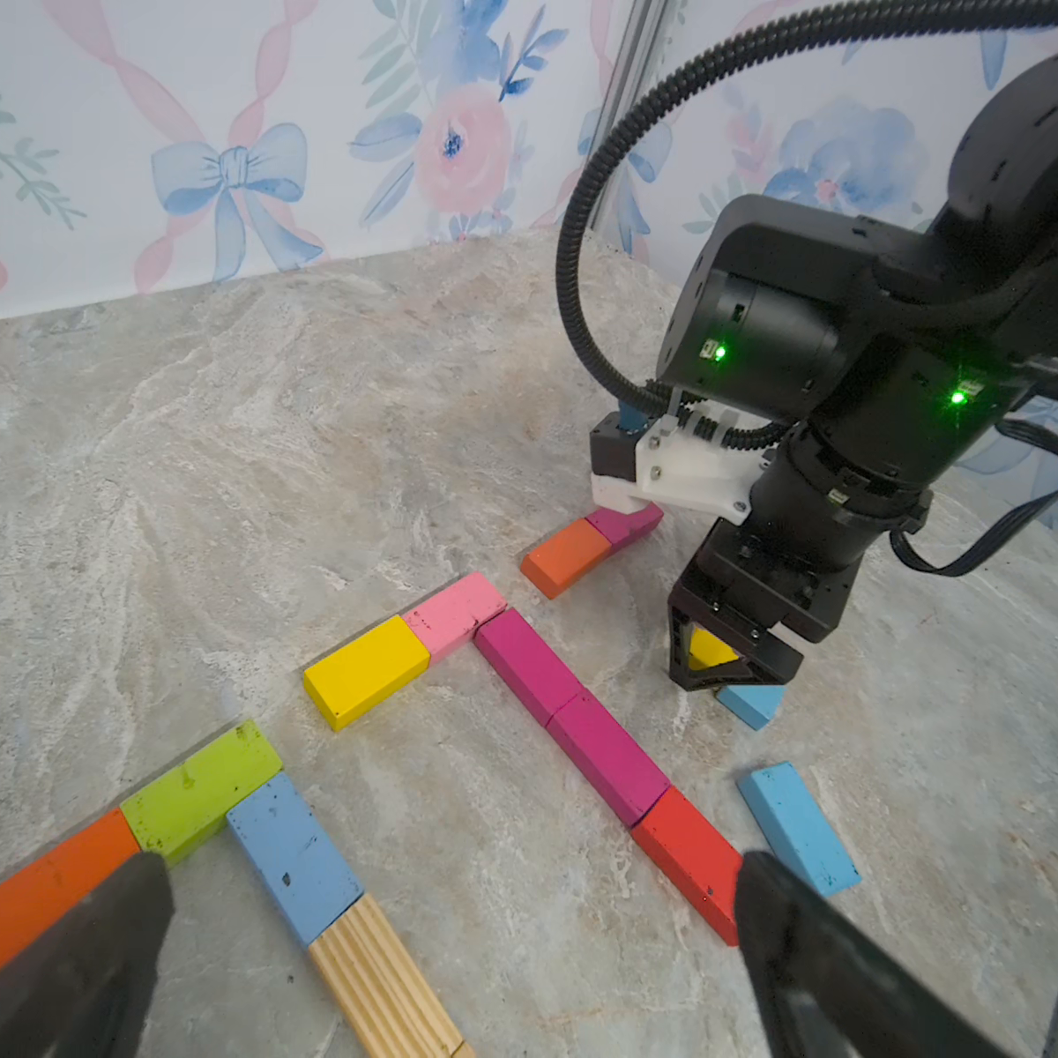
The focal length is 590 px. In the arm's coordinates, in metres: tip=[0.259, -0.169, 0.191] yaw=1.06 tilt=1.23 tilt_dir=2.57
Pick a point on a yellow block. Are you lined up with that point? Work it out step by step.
Yellow block: pixel (363, 674)
Spot straight below the gripper: (374, 1022)
Error right in the picture ≈ -0.018 m
Error up in the picture ≈ 0.133 m
Picture right, in the arm's axes = (cos(yaw), sin(yaw)) = (cos(1.06), sin(1.06)) = (0.489, 0.872)
Picture up, in the arm's axes = (-sin(yaw), cos(yaw)) = (-0.872, 0.489)
Move = error right × picture right + error up × picture up = -0.018 × (0.489, 0.872) + 0.133 × (-0.872, 0.489) = (-0.125, 0.049) m
Target = tip + move = (0.259, -0.169) + (-0.125, 0.049) = (0.134, -0.120) m
Distance to move = √((-0.125)² + 0.049²) = 0.134 m
Lined up (within 0.02 m)? 0.134 ≥ 0.02, so no
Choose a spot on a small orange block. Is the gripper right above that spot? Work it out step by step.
Small orange block: pixel (4, 920)
Spot straight below the gripper: (374, 1022)
Error right in the picture ≈ -0.136 m
Error up in the picture ≈ 0.024 m
Picture right, in the arm's axes = (cos(yaw), sin(yaw)) = (cos(1.06), sin(1.06)) = (0.489, 0.872)
Picture up, in the arm's axes = (-sin(yaw), cos(yaw)) = (-0.872, 0.489)
Move = error right × picture right + error up × picture up = -0.136 × (0.489, 0.872) + 0.024 × (-0.872, 0.489) = (-0.087, -0.107) m
Target = tip + move = (0.259, -0.169) + (-0.087, -0.107) = (0.172, -0.276) m
Distance to move = √((-0.087)² + (-0.107)²) = 0.138 m
Lined up (within 0.02 m)? 0.138 ≥ 0.02, so no
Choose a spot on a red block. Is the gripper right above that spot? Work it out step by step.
Red block: pixel (692, 853)
Spot straight below the gripper: (374, 1022)
Error right in the picture ≈ 0.143 m
Error up in the picture ≈ 0.062 m
Picture right, in the arm's axes = (cos(yaw), sin(yaw)) = (cos(1.06), sin(1.06)) = (0.489, 0.872)
Picture up, in the arm's axes = (-sin(yaw), cos(yaw)) = (-0.872, 0.489)
Move = error right × picture right + error up × picture up = 0.143 × (0.489, 0.872) + 0.062 × (-0.872, 0.489) = (0.016, 0.155) m
Target = tip + move = (0.259, -0.169) + (0.016, 0.155) = (0.275, -0.014) m
Distance to move = √(0.016² + 0.155²) = 0.156 m
Lined up (within 0.02 m)? 0.156 ≥ 0.02, so no
